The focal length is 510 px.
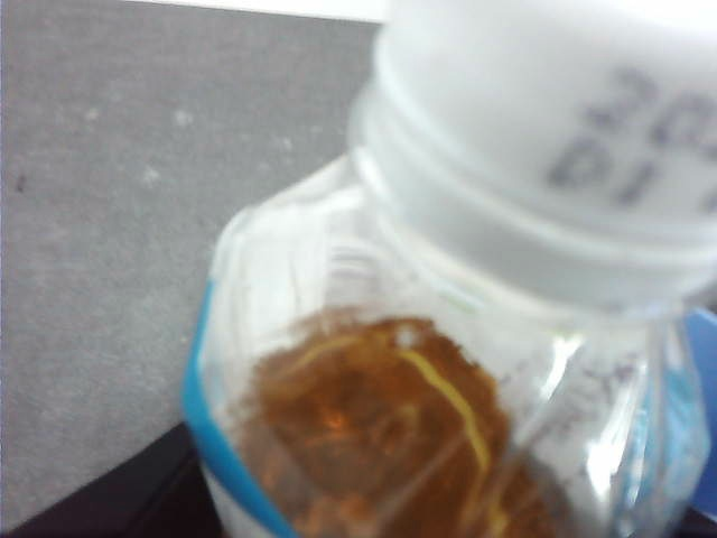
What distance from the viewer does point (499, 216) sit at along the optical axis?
0.26m

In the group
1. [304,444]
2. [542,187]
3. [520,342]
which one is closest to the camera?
[304,444]

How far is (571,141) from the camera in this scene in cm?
32.2

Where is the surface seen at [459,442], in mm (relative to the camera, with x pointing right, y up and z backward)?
(16, -29, -87)

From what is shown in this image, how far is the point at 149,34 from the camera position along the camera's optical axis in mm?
467

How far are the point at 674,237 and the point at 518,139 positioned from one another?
0.344 ft

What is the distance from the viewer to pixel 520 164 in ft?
1.01

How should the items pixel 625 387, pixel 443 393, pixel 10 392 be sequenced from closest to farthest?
pixel 443 393 < pixel 625 387 < pixel 10 392

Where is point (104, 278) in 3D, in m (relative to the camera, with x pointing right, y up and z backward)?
(-0.147, -0.005, -0.286)

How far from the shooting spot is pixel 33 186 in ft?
1.05

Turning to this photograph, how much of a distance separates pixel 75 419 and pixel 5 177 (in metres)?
0.18

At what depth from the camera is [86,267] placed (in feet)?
0.95

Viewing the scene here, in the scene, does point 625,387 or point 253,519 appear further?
point 625,387

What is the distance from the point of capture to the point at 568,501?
76 mm

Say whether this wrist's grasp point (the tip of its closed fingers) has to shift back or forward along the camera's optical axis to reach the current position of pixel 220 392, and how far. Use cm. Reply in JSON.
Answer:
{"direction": "back", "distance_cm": 3.0}

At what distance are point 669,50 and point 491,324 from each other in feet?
0.83

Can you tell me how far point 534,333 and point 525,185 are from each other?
0.371 feet

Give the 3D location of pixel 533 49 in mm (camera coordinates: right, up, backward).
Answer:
(109, 144, -334)

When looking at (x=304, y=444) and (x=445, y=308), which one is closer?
(x=304, y=444)

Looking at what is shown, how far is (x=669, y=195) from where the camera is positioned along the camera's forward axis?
0.997 ft

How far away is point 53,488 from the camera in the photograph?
8.41 inches

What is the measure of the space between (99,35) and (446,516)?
1.683 ft

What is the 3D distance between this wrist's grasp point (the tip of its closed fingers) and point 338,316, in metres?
0.03

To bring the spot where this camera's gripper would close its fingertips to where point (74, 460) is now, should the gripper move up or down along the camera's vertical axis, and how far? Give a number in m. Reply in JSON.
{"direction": "down", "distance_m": 0.053}

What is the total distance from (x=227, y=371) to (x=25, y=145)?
330 millimetres

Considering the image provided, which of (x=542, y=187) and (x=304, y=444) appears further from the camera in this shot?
(x=542, y=187)

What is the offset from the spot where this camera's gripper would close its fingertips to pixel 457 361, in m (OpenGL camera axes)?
(0.024, 0.004, -0.017)
